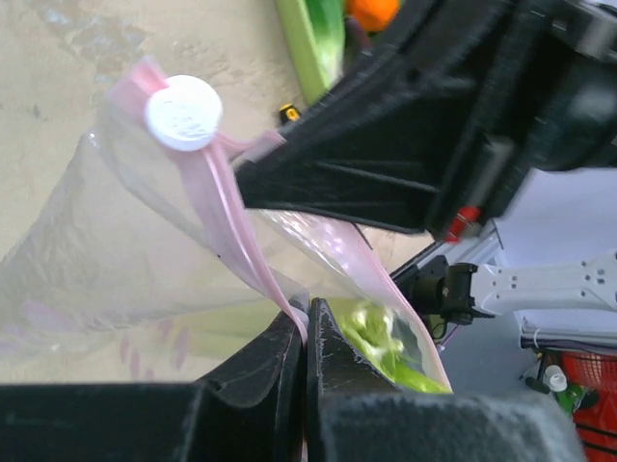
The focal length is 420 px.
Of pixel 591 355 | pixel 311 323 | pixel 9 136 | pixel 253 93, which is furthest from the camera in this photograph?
pixel 591 355

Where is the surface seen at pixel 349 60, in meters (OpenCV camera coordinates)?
(0.062, -0.254, 0.616)

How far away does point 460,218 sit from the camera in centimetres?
15.9

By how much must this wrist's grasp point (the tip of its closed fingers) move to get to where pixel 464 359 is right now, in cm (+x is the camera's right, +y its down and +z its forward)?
(29.3, 21.7, 61.7)

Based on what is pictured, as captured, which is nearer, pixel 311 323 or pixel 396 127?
pixel 311 323

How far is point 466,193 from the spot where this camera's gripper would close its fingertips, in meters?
0.069

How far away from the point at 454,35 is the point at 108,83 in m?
0.453

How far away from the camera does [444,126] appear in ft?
0.477

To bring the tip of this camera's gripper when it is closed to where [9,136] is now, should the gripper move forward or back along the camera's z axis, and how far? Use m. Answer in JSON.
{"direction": "forward", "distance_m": 0.269}

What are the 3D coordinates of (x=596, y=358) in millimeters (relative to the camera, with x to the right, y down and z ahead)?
(596, 265, 820)

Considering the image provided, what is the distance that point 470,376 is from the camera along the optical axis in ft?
2.532

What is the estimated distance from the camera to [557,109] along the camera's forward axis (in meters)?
0.111

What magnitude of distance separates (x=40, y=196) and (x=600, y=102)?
46.7 cm

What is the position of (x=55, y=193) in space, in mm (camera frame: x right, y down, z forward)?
(-254, -37, 430)

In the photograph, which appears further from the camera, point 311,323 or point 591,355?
point 591,355

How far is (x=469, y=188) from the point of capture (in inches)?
5.87

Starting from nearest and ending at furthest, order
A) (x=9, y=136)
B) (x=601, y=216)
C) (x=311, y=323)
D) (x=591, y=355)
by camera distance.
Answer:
1. (x=311, y=323)
2. (x=9, y=136)
3. (x=601, y=216)
4. (x=591, y=355)

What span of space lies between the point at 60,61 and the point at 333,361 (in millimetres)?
497

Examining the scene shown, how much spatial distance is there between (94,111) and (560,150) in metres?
0.463

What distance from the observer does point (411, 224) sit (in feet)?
0.555

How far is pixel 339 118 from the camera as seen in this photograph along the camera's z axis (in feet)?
0.485

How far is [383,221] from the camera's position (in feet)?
0.554

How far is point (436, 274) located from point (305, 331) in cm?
67.0

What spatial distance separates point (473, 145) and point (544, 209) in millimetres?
754

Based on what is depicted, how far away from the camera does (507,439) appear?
0.029 m

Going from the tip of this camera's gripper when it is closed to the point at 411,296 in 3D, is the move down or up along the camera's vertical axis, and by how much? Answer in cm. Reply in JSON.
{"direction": "down", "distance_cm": 8.5}

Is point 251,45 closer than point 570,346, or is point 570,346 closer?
point 251,45
